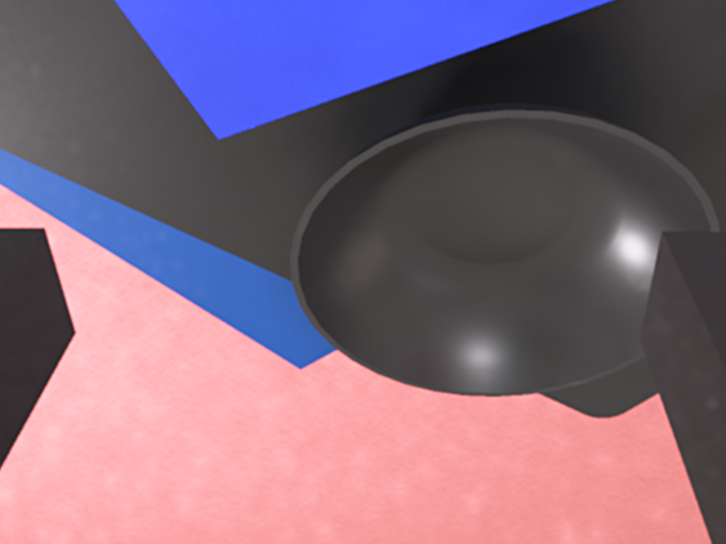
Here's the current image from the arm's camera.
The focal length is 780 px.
How far is the bowl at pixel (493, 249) beyond where the jaws currently end, along the gripper axis in cm? No need to be exact. Leave out the unit.
Answer: 19
Is the arm lined up on the spot at pixel (159, 84), give or take 5 cm?
Answer: No.
Is the bowl left or right of the gripper, and by how much in cm? No need to be exact. Leave out the unit. Use signs: + is left.
Answer: -5
Approach-axis distance from fingertips to the spot at pixel (159, 84), please. [cm] No need to be exact. Leave out the unit.
Answer: 18
